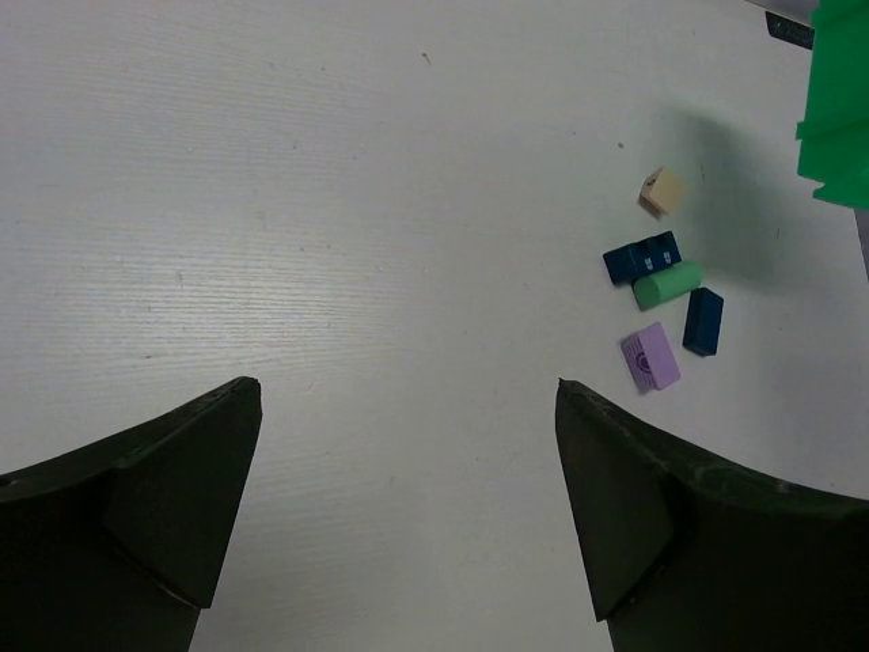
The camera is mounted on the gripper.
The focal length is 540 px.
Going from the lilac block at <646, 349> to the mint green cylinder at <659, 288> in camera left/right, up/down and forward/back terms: 0.015 m to the right, 0.052 m up and 0.010 m forward.
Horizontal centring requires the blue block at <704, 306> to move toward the left.
